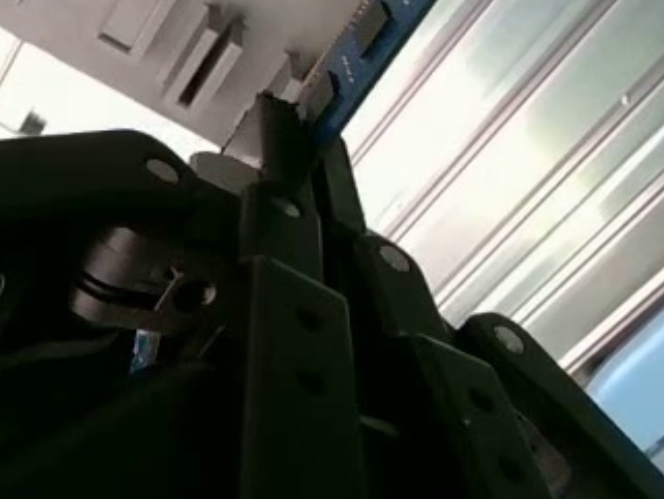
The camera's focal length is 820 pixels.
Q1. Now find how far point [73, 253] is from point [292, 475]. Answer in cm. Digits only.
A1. 4.6

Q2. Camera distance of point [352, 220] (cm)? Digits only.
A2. 14.6

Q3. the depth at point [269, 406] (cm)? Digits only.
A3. 8.1

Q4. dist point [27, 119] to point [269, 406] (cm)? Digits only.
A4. 28.2

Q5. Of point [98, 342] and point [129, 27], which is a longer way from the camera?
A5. point [129, 27]

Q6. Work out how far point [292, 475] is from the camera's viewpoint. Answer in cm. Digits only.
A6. 7.5

